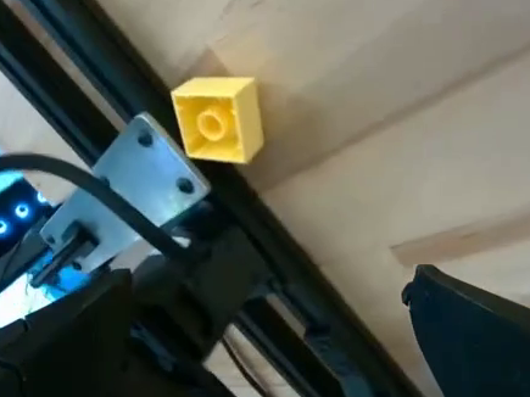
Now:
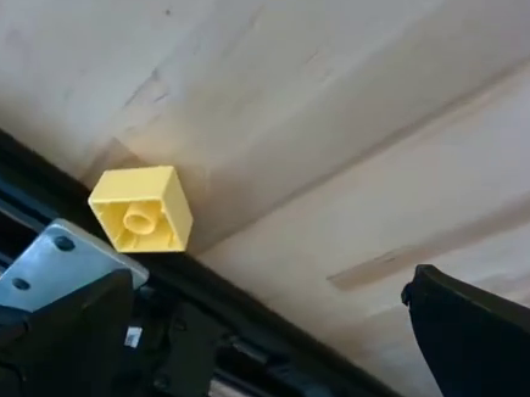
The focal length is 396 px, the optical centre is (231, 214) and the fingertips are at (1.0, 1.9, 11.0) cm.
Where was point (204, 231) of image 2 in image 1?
[273, 163]
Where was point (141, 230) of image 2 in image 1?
[212, 135]
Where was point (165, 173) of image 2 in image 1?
[245, 81]
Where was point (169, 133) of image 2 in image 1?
[258, 46]
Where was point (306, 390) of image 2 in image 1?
[342, 373]
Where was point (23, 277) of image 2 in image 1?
[105, 173]
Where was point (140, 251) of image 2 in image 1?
[207, 158]
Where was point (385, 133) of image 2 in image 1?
[480, 61]
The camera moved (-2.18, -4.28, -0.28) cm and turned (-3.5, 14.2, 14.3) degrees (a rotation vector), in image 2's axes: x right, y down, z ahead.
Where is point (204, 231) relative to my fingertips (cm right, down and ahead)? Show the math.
In image 1: (273, 163)
Lens distortion: small
Corrected for the turn = (273, 163) rotated by (3.5, -14.2, -14.3) degrees = (158, 141)
Disparity in y = 141 − 231 = -90 px
Pixels from centre = 141 − 214 = -73 px
Depth = (focal length × move down − pixels from centre × move ahead) ÷ disparity = (396 × (-4.28) − (-73) × (-0.28)) ÷ (-90) = (-1694.88 − 20.44) ÷ (-90) = -1715.32 ÷ (-90) = 19.1 cm
Right of the camera = (x − centre x) × depth ÷ focal length = (204 − 231) × 19.1 ÷ 396 = -1.3 cm
Down from the camera = (y − centre y) × depth ÷ focal length = (231 − 214) × 19.1 ÷ 396 = 0.8 cm
Offset = (right, down, depth) − fingertips = (-1.3, 0.8, 19.1) − (1.0, 1.9, 11.0) = (-2.3, -1.1, 8.1) cm
If I closed now, would that point be between the fingertips? no
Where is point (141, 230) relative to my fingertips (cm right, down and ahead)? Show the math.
In image 1: (212, 135)
Lens distortion: small
Corrected for the turn = (212, 135) rotated by (3.5, -14.2, -14.3) degrees = (87, 125)
Disparity in y = 125 − 230 = -105 px
Pixels from centre = 125 − 214 = -89 px
Depth = (focal length × move down − pixels from centre × move ahead) ÷ disparity = (396 × (-4.28) − (-89) × (-0.28)) ÷ (-105) = (-1694.88 − 24.92) ÷ (-105) = -1719.8 ÷ (-105) = 16.4 cm
Right of the camera = (x − centre x) × depth ÷ focal length = (141 − 231) × 16.4 ÷ 396 = -3.7 cm
Down from the camera = (y − centre y) × depth ÷ focal length = (230 − 214) × 16.4 ÷ 396 = 0.7 cm
Offset = (right, down, depth) − fingertips = (-3.7, 0.7, 16.4) − (1.0, 1.9, 11.0) = (-4.7, -1.2, 5.4) cm
If I closed now, would that point be between the fingertips? no
